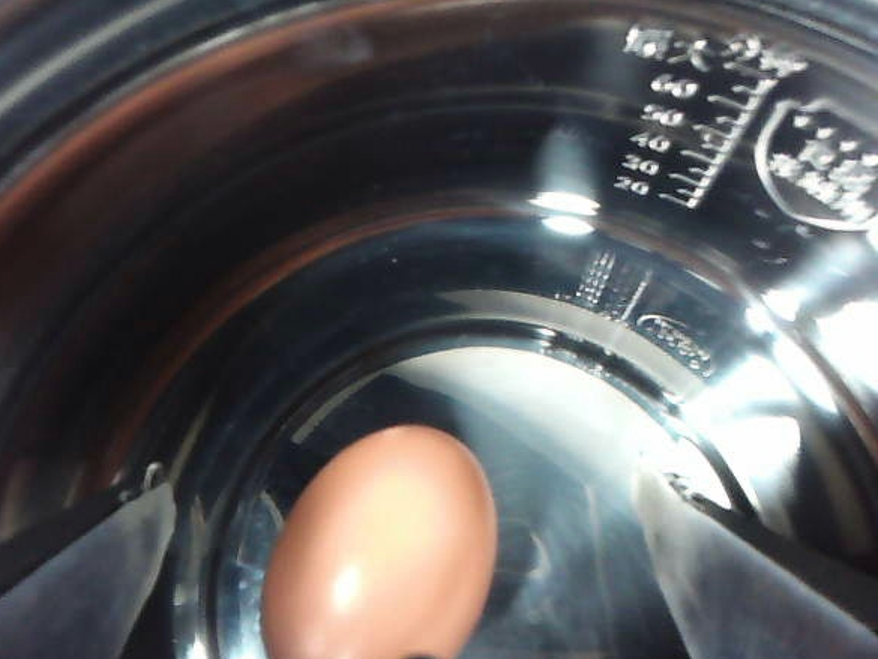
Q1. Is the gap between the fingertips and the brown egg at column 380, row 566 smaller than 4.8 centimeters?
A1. Yes

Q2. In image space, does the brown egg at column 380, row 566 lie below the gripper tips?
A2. Yes

